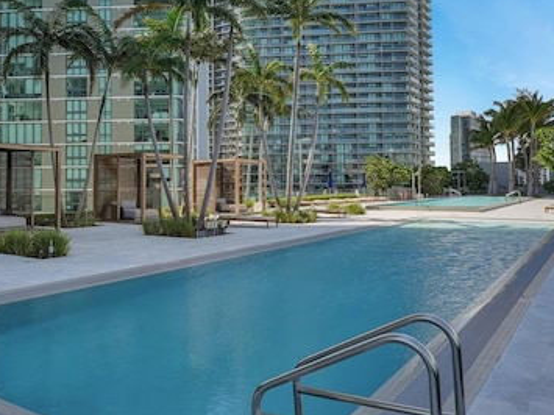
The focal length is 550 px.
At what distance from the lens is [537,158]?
2767cm

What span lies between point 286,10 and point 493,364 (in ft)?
56.1

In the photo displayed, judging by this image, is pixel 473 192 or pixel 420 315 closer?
pixel 420 315

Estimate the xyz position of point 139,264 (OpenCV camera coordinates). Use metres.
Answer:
(-2.69, 1.11, 10.54)

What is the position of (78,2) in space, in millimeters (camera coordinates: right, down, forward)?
(-6878, -7160, 17817)

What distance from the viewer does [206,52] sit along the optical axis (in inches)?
791

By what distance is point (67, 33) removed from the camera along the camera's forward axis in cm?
1742

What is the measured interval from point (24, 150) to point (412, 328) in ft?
46.2

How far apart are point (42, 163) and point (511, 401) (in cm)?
4624

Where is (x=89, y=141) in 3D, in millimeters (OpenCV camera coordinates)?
(-18069, -6380, 50548)

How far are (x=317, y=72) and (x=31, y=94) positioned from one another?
36524 millimetres

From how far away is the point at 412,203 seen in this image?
132ft

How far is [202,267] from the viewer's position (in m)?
11.2

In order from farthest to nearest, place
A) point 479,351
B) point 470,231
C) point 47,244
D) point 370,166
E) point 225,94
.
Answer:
point 370,166, point 470,231, point 225,94, point 47,244, point 479,351

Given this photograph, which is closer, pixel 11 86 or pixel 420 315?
pixel 420 315

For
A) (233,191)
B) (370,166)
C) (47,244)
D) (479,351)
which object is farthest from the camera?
(370,166)

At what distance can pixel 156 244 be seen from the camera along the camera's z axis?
14224 mm

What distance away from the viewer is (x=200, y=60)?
20.8 metres

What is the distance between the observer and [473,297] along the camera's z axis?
893cm

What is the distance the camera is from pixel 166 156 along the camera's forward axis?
21551 millimetres

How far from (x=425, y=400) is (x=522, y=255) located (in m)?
10.1

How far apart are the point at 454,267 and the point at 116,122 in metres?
43.3

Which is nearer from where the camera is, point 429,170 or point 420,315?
point 420,315
